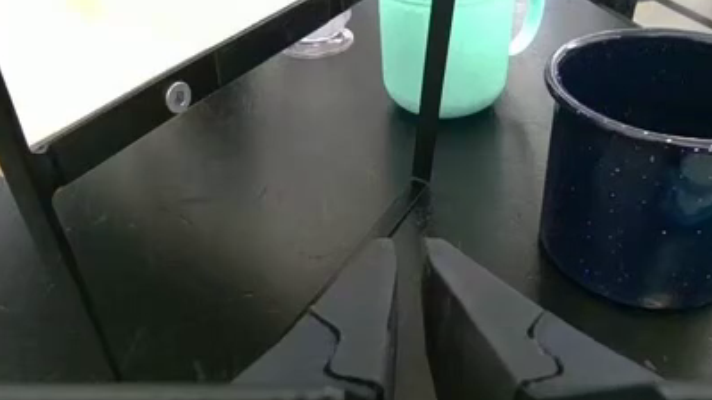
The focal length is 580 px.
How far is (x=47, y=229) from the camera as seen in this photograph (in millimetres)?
116

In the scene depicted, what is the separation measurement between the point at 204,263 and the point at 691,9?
11.176 ft

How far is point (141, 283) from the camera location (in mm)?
294

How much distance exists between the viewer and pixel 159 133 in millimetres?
412

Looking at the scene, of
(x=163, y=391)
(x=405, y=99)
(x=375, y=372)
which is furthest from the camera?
(x=405, y=99)

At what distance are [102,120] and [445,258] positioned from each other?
0.249 feet

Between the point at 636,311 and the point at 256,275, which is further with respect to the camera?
the point at 256,275

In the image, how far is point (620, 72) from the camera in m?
0.28

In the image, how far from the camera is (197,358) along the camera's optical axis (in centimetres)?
25.6

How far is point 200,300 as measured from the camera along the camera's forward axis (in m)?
0.28

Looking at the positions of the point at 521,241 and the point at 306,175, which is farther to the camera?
the point at 306,175

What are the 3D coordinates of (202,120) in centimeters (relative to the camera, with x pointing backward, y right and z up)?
(-42.4, -11.3, 5.9)

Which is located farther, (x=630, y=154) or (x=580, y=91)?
(x=580, y=91)

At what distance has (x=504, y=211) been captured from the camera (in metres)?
0.32

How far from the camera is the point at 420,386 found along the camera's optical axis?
0.785 feet

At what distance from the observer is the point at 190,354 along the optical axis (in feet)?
0.85

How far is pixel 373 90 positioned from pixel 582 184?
0.23 meters

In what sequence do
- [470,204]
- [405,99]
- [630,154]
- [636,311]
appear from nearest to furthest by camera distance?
[630,154] < [636,311] < [470,204] < [405,99]

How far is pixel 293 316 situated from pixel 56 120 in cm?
17.6

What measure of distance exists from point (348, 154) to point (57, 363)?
201mm

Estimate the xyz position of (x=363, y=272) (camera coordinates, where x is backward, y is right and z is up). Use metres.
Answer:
(-0.088, 0.001, -0.011)

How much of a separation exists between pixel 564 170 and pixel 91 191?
277 mm

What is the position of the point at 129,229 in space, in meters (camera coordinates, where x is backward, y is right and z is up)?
(-0.327, -0.128, -0.016)
